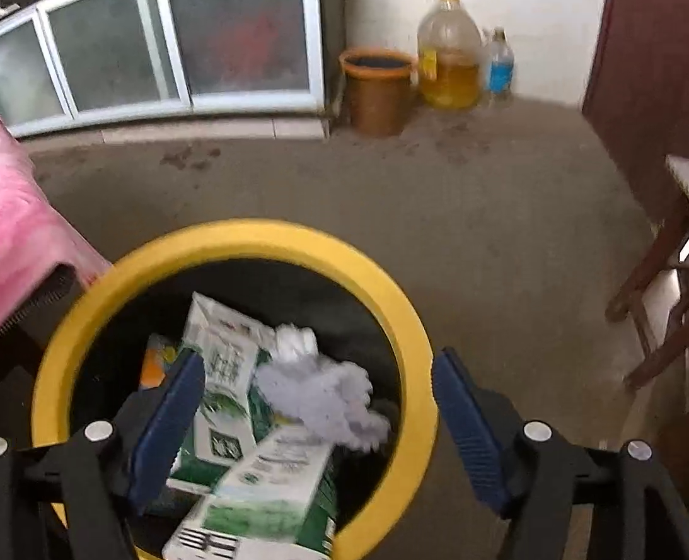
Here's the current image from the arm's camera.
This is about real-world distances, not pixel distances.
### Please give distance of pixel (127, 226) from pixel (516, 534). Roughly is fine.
121 centimetres

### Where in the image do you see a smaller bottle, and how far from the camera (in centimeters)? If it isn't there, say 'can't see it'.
(500, 63), 135 centimetres

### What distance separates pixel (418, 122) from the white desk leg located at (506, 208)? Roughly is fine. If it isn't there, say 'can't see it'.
can't see it

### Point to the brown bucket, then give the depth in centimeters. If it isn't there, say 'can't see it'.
(377, 91), 116 centimetres

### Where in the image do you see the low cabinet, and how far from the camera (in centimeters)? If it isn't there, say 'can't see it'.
(169, 31), 99 centimetres

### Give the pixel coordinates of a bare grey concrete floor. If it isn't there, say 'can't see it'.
(446, 233)

